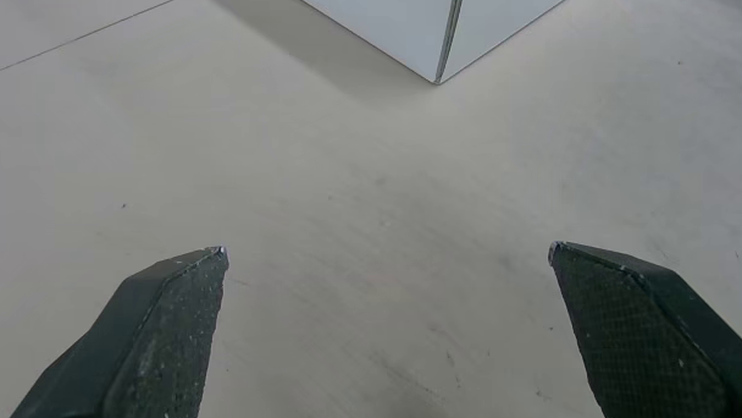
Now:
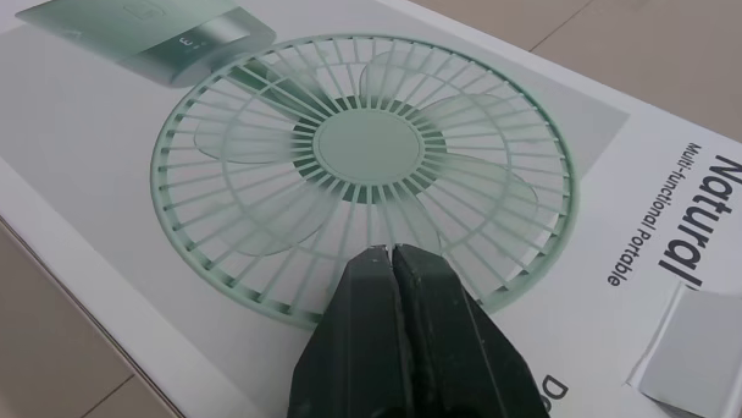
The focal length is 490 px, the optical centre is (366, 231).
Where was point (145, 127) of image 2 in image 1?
out of view
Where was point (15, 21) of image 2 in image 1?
out of view
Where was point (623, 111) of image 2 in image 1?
out of view
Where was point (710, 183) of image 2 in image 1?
out of view
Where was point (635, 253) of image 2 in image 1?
out of view
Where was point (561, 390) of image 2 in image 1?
out of view
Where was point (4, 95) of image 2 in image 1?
out of view
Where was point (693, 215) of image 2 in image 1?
out of view
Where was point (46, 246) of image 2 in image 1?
out of view
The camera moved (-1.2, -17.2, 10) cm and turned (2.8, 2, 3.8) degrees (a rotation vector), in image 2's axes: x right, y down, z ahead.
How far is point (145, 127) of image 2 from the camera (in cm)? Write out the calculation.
In image 1: out of view, so can't triangulate
Estimated depth ≈ 13.2 cm
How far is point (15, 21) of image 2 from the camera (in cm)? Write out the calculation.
In image 1: out of view, so can't triangulate
Estimated depth ≈ 15.9 cm
